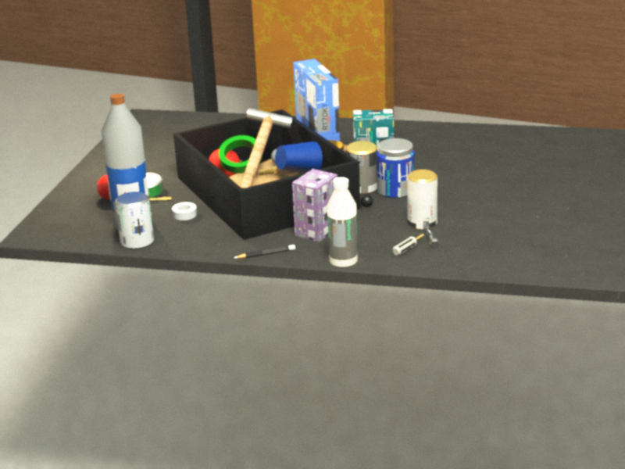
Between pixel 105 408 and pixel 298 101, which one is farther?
pixel 105 408

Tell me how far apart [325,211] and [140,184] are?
1.393 feet

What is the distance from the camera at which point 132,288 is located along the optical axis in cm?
417.3

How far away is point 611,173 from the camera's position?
2778 millimetres

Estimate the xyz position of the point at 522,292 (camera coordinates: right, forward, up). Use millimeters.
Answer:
(429, 2327, -119)

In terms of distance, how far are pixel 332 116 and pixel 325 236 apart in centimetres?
42.3

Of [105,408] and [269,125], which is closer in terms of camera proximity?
[269,125]

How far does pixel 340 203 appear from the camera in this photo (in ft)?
7.72

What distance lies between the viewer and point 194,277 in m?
4.23

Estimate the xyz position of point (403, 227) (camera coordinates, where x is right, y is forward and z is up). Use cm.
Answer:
(20.5, 256.5, 1.7)

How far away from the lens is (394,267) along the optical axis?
2.40 m

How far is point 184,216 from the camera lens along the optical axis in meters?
2.64

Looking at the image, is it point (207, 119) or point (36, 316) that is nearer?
point (207, 119)

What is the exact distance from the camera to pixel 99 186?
2.73m

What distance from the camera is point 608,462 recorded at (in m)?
3.19

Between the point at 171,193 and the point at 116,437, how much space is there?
95.4 centimetres

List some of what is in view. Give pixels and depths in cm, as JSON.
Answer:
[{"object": "pencil", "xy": [267, 252], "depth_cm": 246.8}]

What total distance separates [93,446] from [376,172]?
127.7 centimetres
